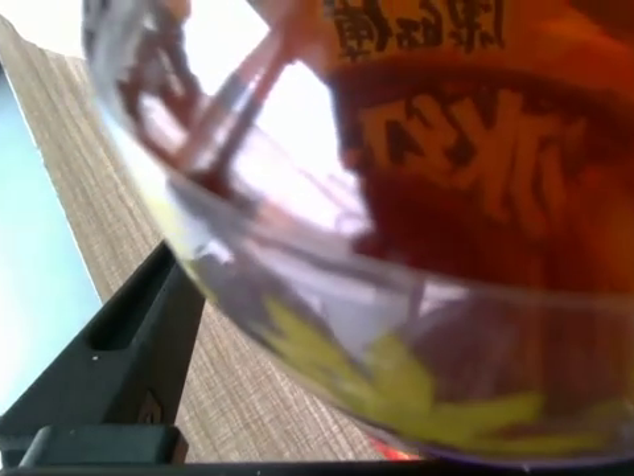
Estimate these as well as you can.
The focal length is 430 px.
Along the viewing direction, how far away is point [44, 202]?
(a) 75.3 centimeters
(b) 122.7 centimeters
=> b
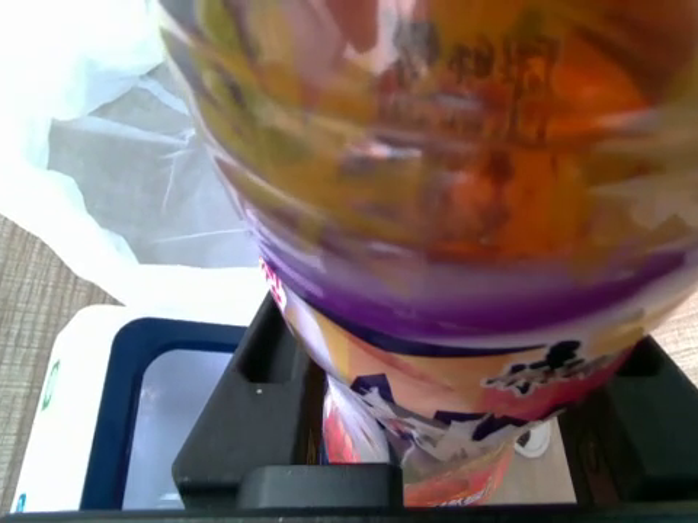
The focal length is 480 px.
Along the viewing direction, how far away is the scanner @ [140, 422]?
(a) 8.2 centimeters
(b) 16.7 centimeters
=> b
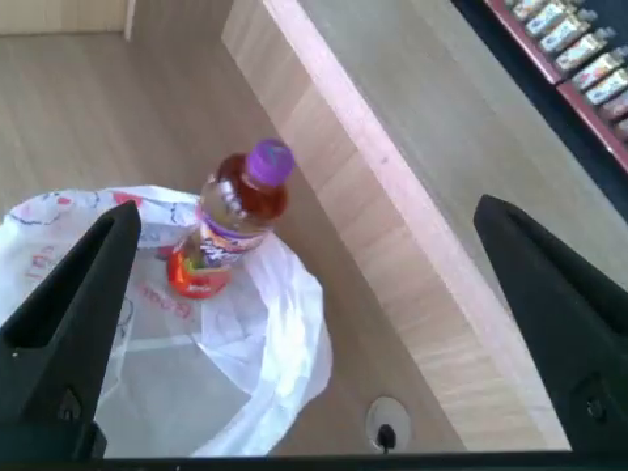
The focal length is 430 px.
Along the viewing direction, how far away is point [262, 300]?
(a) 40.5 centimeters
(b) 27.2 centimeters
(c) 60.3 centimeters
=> a
